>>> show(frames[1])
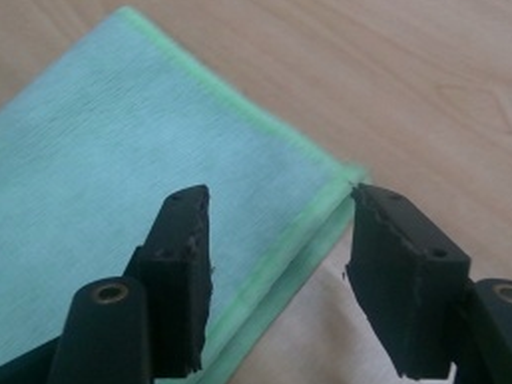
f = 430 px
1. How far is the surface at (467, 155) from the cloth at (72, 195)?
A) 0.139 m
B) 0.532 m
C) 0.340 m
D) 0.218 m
A
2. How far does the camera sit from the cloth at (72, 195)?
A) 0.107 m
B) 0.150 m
B
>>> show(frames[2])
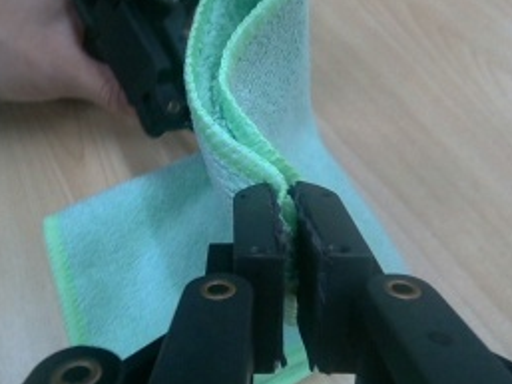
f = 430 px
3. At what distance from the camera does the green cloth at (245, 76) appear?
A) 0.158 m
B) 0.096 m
A
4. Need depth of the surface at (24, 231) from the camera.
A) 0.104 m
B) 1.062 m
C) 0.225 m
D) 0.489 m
C
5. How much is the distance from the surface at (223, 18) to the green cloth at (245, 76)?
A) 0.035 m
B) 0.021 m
B
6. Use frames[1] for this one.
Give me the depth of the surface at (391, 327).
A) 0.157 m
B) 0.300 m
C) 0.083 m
C
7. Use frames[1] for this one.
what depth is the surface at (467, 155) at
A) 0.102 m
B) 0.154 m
B
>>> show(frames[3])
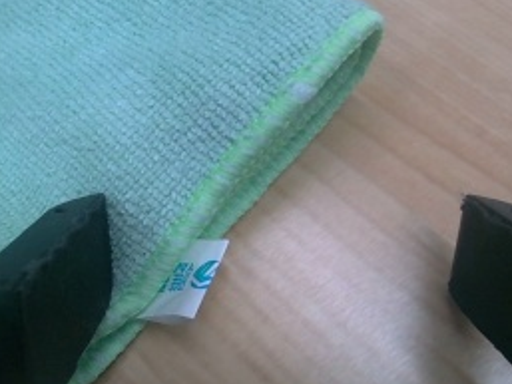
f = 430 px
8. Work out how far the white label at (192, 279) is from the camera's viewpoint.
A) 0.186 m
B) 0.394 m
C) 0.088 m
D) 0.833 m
C
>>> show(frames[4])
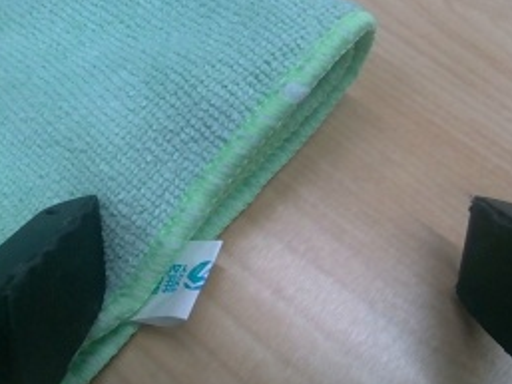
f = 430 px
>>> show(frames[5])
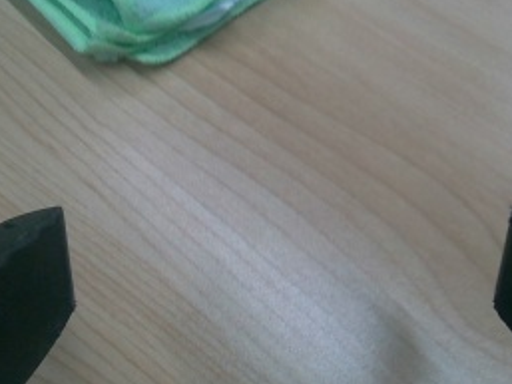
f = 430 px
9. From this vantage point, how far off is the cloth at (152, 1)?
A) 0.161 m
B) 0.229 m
A
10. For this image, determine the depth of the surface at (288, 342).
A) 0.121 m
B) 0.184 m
A
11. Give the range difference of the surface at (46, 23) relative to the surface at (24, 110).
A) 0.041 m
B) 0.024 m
B
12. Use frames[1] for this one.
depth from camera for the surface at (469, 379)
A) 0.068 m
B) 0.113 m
A
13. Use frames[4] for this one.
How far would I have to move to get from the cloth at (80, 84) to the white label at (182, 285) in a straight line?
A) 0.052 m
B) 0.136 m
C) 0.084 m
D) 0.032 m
A
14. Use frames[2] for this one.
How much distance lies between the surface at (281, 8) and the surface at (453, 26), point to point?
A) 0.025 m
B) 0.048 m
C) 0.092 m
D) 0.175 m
D
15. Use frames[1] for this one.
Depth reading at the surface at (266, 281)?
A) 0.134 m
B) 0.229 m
A
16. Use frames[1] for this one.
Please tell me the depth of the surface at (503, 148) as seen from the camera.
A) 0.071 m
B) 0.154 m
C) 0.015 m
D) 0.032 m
B
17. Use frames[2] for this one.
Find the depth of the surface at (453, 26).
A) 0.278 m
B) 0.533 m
A
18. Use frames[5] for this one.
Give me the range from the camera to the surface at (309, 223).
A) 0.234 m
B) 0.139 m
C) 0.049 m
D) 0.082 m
B
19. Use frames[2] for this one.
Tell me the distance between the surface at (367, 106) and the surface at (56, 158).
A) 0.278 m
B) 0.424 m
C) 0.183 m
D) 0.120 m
C
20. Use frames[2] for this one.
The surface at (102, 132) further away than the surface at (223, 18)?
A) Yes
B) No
A
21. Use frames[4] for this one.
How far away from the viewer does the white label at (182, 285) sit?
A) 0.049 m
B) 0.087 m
B
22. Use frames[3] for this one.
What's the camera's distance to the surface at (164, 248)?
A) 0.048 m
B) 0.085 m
B
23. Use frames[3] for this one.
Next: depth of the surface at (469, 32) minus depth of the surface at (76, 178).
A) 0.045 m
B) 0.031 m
A
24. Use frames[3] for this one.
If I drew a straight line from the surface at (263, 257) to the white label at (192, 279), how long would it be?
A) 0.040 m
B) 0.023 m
B
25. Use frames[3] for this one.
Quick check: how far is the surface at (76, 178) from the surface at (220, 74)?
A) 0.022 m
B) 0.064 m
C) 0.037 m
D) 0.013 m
C
